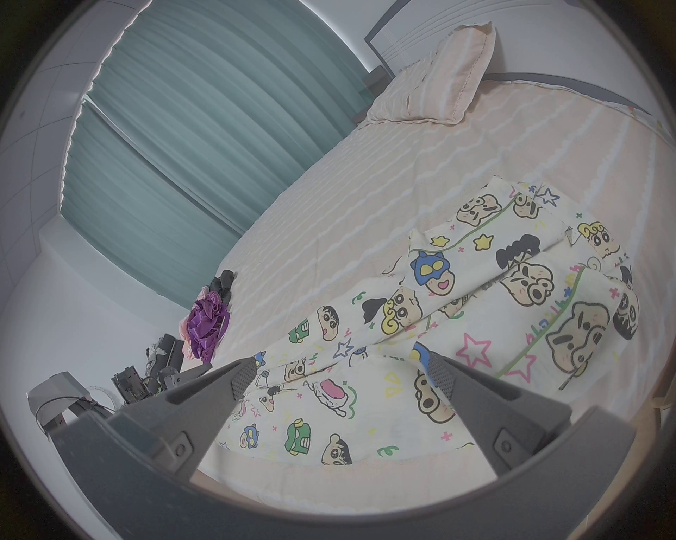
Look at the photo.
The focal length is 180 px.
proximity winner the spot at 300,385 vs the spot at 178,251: spot at 300,385
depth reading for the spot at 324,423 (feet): 0.5
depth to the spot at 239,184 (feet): 4.4
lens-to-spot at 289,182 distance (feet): 4.6
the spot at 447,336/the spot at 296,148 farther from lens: spot at 296,148
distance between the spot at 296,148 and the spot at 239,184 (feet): 1.8
